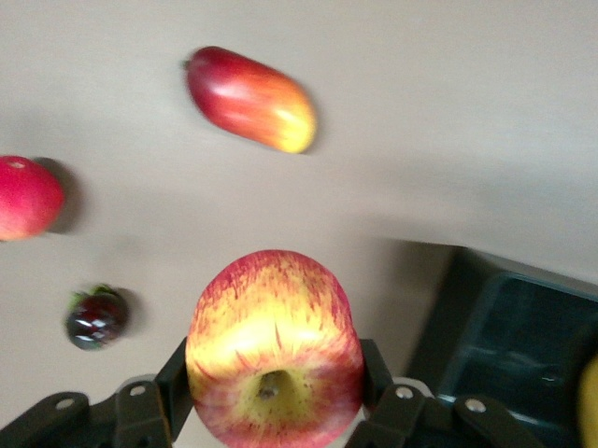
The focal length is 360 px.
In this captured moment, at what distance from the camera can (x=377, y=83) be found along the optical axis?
1.097 feet

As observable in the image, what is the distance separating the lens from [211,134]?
35.3 centimetres

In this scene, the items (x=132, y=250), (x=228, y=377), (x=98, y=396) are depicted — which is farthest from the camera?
(x=98, y=396)

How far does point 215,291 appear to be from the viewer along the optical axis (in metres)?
0.135

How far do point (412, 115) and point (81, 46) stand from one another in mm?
319

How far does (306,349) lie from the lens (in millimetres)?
116

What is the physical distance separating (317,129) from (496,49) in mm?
175

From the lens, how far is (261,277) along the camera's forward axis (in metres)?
0.131

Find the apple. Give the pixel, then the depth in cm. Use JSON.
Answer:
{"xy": [273, 350], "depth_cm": 11.5}

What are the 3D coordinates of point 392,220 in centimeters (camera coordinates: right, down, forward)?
(9.2, -0.7, 36.5)

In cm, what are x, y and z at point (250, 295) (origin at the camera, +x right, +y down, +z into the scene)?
(-1.7, 2.3, 12.4)

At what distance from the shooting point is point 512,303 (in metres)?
0.376

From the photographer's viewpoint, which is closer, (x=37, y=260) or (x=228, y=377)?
(x=228, y=377)

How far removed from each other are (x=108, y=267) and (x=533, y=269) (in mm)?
444

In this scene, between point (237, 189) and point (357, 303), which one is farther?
point (357, 303)

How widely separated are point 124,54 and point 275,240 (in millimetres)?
228

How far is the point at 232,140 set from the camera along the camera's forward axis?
354 millimetres

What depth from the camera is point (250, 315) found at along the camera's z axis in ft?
0.387
